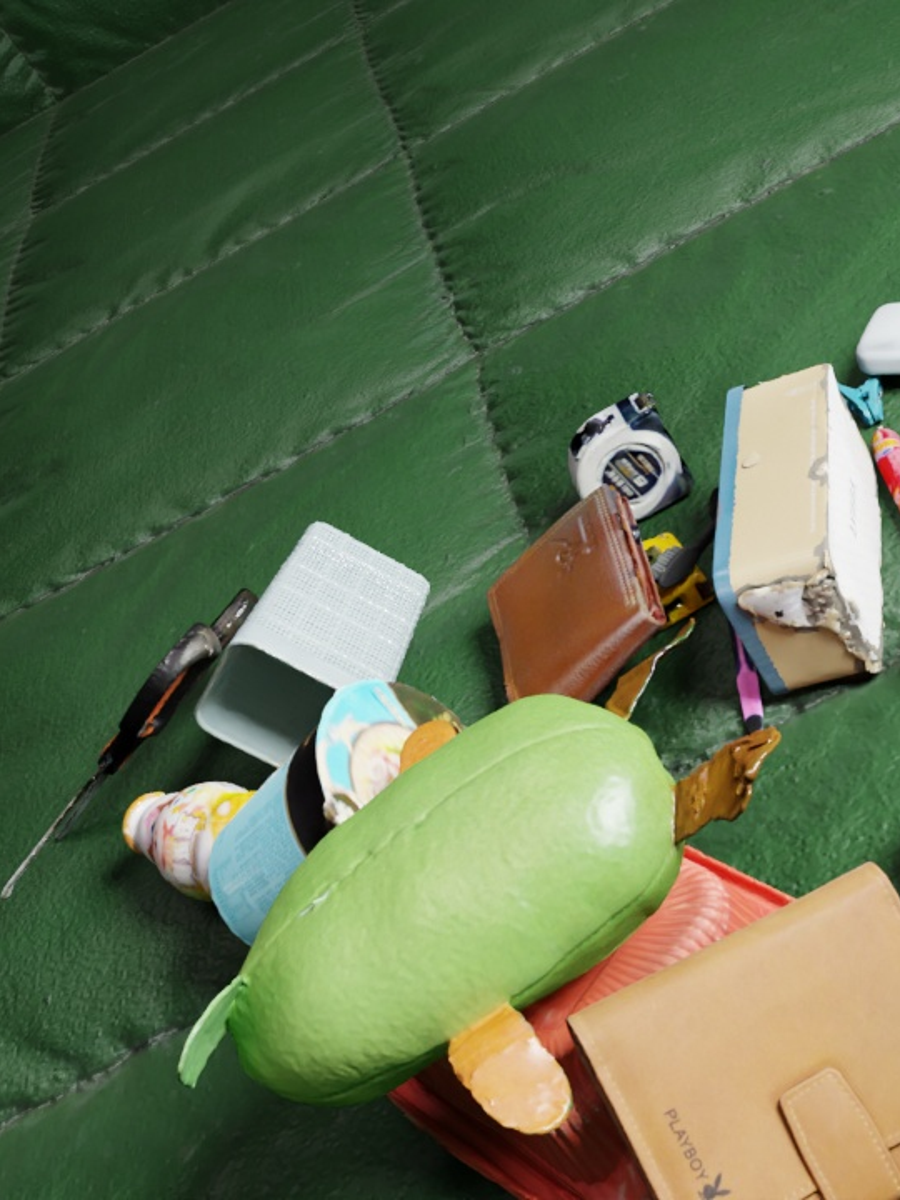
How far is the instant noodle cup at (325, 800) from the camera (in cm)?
73.1
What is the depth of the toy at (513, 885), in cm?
57.4
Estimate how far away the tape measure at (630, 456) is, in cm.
90.0
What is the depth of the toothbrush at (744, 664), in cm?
80.8
